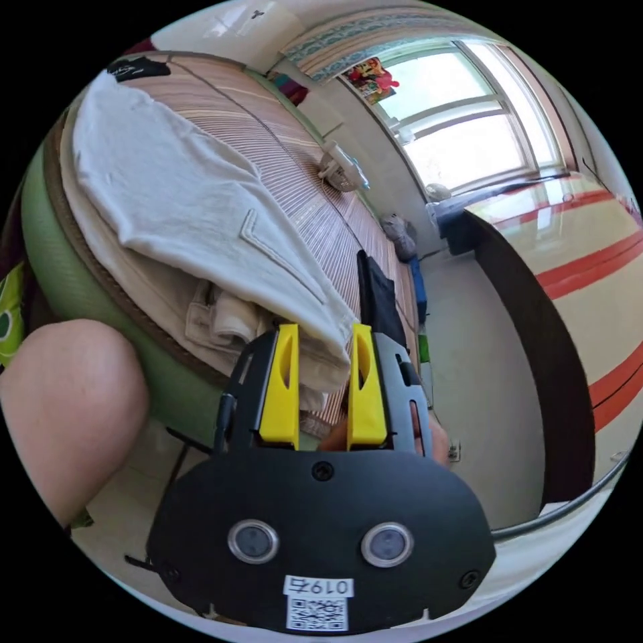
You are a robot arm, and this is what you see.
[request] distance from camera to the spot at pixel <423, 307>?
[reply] 1514 mm.
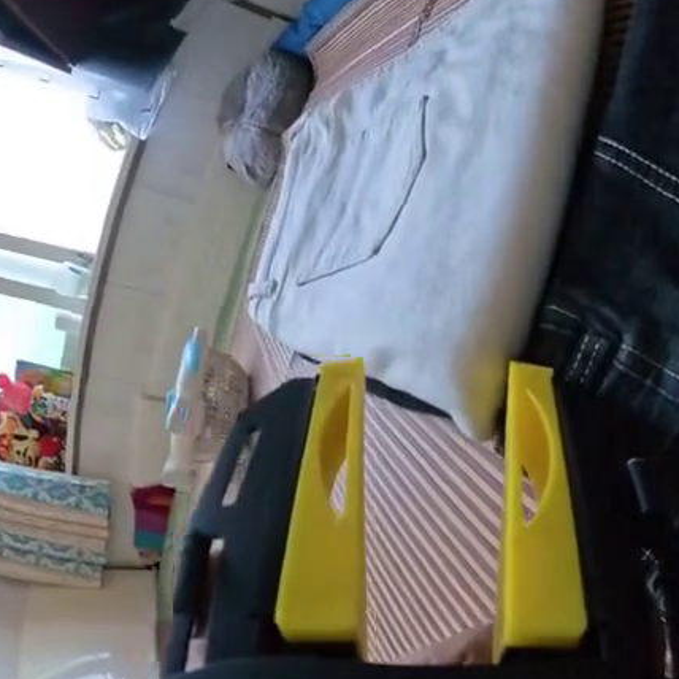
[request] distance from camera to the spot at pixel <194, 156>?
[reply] 1870 mm.
